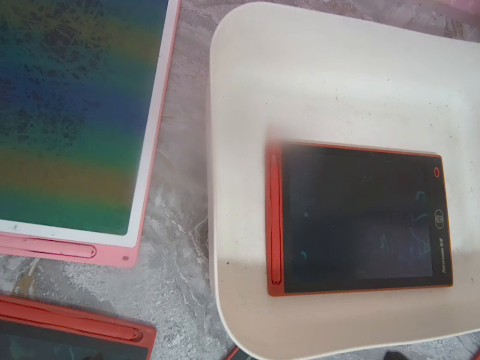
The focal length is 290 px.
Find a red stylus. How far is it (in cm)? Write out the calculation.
Location: (276, 219)
Edge pixels: (274, 155), (276, 284)
Apparent span = √((276 − 274)² + (284 − 155)²) = 129 px
Physical span ≈ 11.8 cm
Distance from the camera = focal length × physical span / apparent span = 290 × 11.8 / 129 = 26.5 cm
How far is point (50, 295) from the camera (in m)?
0.23
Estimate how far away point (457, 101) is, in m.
0.37
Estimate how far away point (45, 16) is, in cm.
25.3
